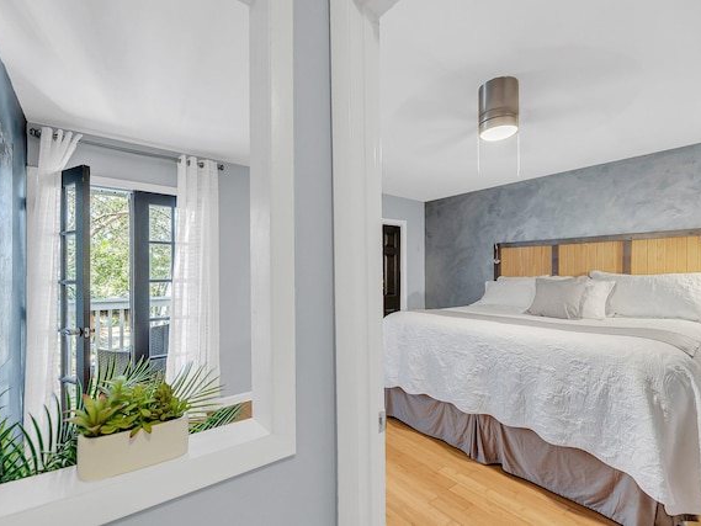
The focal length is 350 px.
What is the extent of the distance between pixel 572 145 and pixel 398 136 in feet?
5.10

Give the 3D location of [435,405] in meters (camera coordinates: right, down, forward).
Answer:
(0.65, 1.10, 2.70)

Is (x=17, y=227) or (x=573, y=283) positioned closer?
(x=17, y=227)

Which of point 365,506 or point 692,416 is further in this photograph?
point 692,416

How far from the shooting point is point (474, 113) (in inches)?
95.1

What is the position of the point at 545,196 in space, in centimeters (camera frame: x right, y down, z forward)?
(219, -75, 400)

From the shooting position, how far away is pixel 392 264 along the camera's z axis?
5.07 meters

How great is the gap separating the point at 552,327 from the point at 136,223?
10.9ft

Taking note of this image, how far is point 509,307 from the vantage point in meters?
3.65

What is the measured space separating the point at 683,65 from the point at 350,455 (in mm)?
2544

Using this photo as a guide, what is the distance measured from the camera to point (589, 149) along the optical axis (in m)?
3.15

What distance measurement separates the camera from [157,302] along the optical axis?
3038 millimetres

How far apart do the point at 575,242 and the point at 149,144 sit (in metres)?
4.23

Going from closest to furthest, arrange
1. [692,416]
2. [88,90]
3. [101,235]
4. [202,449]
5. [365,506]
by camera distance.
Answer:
[202,449]
[365,506]
[692,416]
[88,90]
[101,235]

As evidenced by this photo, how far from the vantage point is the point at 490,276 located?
4.49 meters

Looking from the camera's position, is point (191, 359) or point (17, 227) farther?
point (191, 359)

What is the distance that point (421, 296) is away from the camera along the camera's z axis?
529cm

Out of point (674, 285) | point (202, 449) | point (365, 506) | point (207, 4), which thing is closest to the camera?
point (202, 449)

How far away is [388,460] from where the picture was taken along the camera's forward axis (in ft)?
7.80

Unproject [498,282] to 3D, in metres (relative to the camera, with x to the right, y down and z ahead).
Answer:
(1.66, 0.22, 3.97)

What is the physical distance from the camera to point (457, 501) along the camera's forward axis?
1.96m

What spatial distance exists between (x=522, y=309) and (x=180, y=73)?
3.43 m

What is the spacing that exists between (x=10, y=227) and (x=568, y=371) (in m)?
3.13
